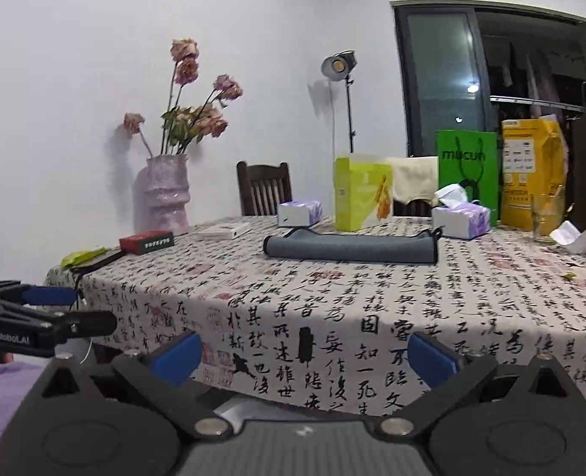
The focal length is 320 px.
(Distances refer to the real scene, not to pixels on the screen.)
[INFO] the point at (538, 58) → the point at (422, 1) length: 1697 millimeters
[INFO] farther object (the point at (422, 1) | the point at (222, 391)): the point at (422, 1)
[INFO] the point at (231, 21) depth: 1196 millimeters
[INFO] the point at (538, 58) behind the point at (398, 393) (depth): 1953 millimeters
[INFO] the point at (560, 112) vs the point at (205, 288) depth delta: 1747 millimeters
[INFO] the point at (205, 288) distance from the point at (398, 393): 271 millimeters
